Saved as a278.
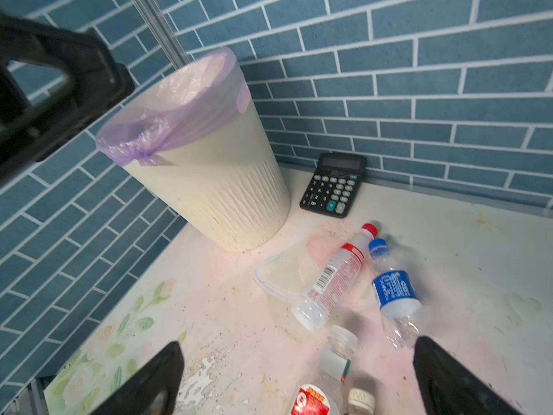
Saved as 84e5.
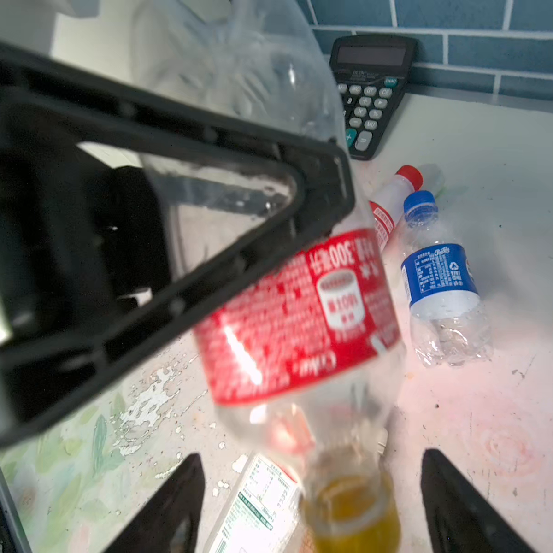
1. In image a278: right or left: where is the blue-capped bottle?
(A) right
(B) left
(A)
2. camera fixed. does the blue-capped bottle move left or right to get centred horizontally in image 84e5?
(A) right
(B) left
(B)
